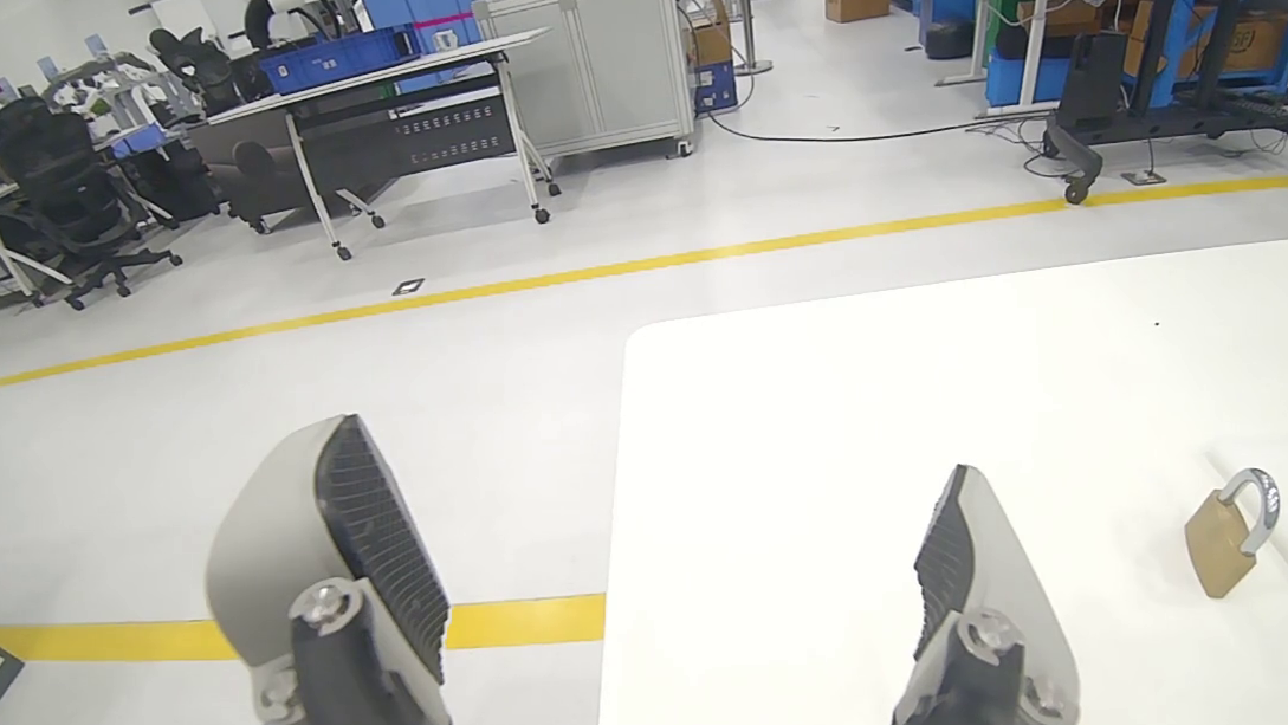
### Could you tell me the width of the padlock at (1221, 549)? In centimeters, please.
roughly 3.4 cm

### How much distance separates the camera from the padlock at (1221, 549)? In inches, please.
roughly 10.3 in

